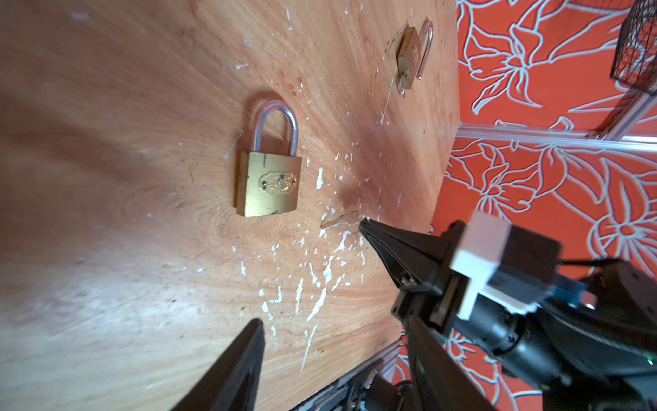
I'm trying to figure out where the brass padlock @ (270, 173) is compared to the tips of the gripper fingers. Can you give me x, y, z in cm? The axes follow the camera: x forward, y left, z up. (5.8, 4.1, 6.6)
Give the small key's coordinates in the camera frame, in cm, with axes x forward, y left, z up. (29.1, -2.1, -2.3)
